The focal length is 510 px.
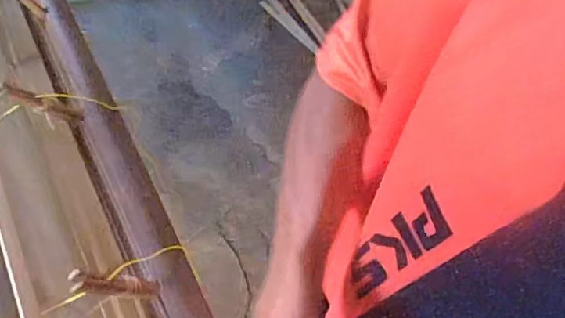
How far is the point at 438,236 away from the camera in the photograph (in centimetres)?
28.4

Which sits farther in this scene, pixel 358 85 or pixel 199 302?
pixel 199 302

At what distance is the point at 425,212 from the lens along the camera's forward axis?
286 millimetres

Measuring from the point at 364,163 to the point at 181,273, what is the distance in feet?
0.604

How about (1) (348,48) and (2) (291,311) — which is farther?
(1) (348,48)

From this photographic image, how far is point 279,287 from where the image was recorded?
31.6 cm

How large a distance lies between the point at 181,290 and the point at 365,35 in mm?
249

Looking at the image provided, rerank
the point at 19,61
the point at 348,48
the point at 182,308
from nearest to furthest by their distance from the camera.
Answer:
the point at 348,48, the point at 182,308, the point at 19,61

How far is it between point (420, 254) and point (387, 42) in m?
0.138

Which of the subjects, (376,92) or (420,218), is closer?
(420,218)

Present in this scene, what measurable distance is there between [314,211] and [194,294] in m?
0.147

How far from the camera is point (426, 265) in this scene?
0.305 meters

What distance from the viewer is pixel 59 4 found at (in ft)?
1.876

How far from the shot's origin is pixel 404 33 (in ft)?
1.055

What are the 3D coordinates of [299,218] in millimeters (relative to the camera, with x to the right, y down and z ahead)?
(11, 40, 342)

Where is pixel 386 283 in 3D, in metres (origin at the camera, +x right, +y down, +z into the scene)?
(0.070, 0.083, 0.340)

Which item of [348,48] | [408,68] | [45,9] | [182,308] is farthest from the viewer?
[45,9]

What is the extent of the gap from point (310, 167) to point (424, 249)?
0.105 meters

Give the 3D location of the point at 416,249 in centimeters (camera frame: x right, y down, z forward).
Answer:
(8.1, 5.5, 30.8)

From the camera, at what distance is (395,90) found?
0.334 meters

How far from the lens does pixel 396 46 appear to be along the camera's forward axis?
1.077ft

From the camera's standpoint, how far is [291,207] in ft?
1.147
